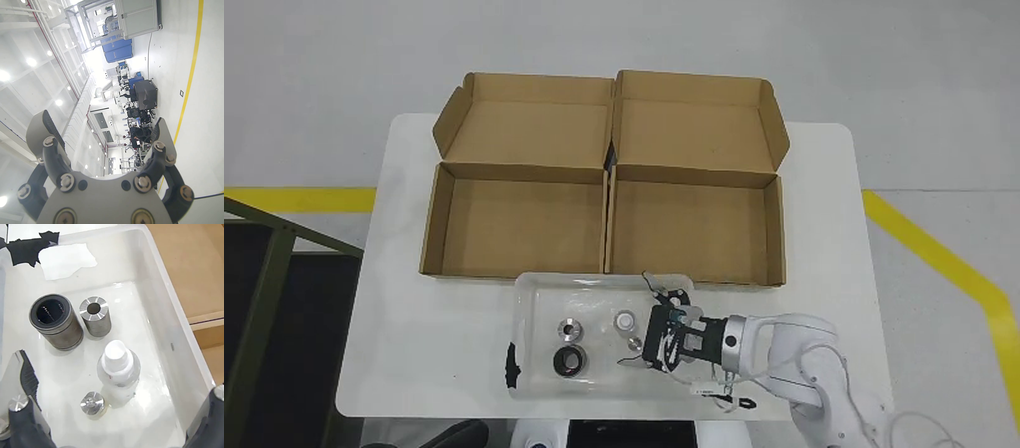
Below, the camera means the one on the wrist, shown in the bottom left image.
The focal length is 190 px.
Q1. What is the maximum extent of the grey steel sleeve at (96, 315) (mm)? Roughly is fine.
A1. 58

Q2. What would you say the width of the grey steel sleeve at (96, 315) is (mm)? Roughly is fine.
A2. 36

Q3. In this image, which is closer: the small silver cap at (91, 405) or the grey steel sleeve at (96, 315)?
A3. small silver cap

